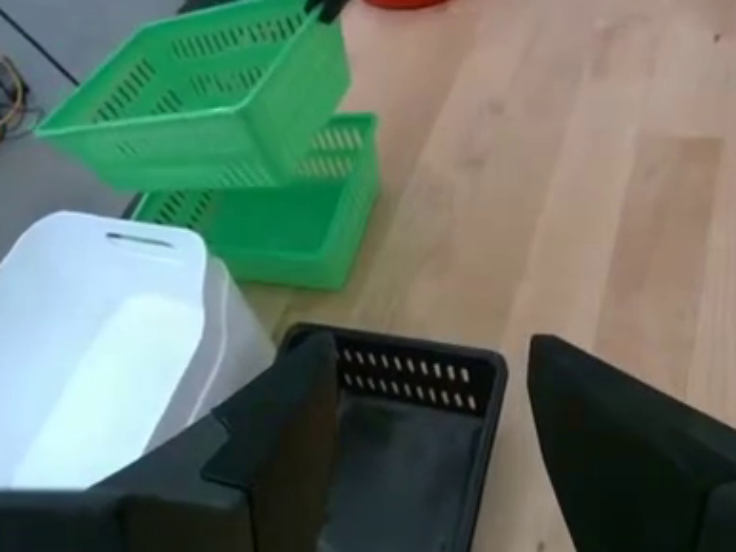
Compute the depth of the spot at (693, 149) in camera coordinates.
=> 37.3 cm
Compute the depth of the spot at (96, 19) in camera coordinates.
=> 264.0 cm
Compute the depth of the spot at (518, 61) in camera coordinates.
=> 46.4 cm
Compute the depth of the spot at (419, 311) in camera coordinates.
=> 37.6 cm
Compute the depth of the spot at (80, 419) in camera coordinates.
=> 39.0 cm
Compute the depth of the spot at (586, 187) in camera coordinates.
=> 38.3 cm
